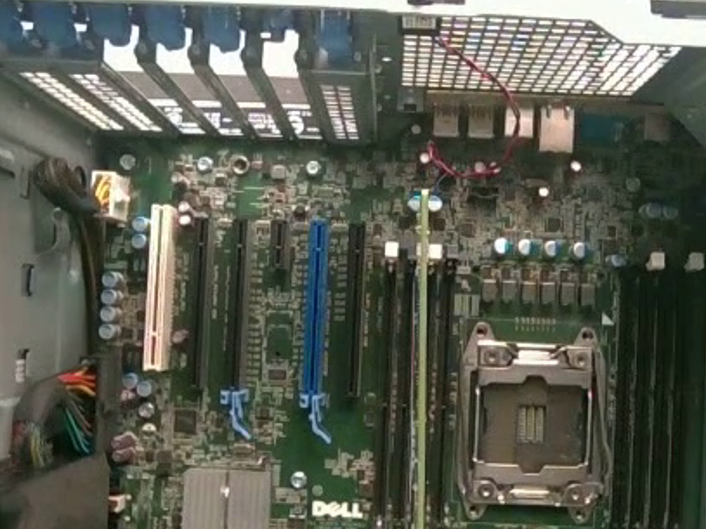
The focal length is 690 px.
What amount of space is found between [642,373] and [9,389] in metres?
0.30

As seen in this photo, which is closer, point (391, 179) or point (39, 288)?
point (39, 288)

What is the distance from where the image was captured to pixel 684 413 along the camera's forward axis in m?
0.35

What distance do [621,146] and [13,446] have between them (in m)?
0.33

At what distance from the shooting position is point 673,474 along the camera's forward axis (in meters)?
0.34

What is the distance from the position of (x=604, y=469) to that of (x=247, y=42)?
0.27 meters

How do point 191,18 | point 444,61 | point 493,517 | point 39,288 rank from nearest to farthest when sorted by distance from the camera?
point 191,18 → point 444,61 → point 39,288 → point 493,517

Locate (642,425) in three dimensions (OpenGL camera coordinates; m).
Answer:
(0.152, -0.085, -0.346)

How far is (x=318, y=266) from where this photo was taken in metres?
0.36

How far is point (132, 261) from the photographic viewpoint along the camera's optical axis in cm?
37.0

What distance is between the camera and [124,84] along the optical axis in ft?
0.97

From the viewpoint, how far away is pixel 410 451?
0.35 m

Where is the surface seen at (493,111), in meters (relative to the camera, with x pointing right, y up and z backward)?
(0.072, 0.078, -0.352)

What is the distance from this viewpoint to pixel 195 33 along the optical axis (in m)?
0.26

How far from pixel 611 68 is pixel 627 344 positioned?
0.14 meters

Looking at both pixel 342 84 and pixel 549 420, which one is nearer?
pixel 342 84

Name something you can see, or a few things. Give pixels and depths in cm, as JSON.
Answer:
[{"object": "green motherboard", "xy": [288, 469], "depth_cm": 35.7}, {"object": "grey heatsink", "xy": [226, 509], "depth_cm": 35.0}]

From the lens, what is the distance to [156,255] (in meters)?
0.36
